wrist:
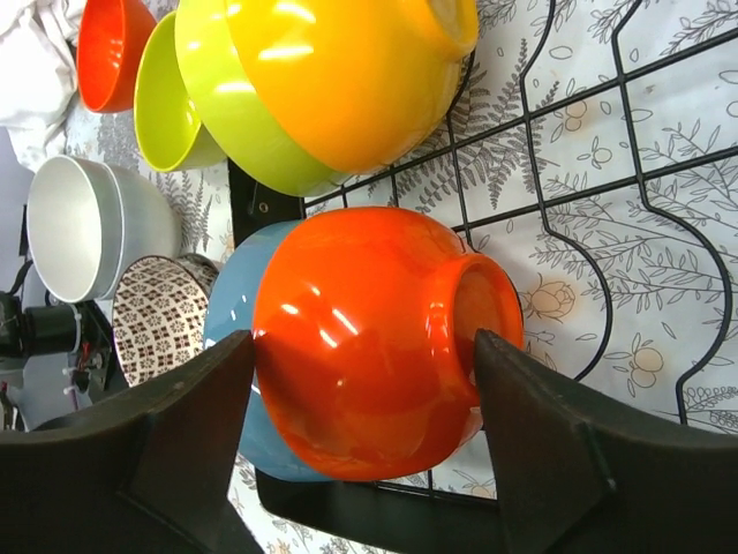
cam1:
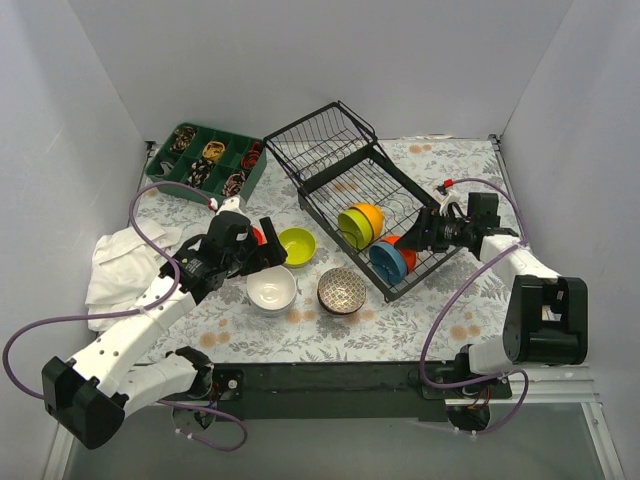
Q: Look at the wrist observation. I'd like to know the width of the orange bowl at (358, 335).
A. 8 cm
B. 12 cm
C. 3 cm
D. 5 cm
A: A
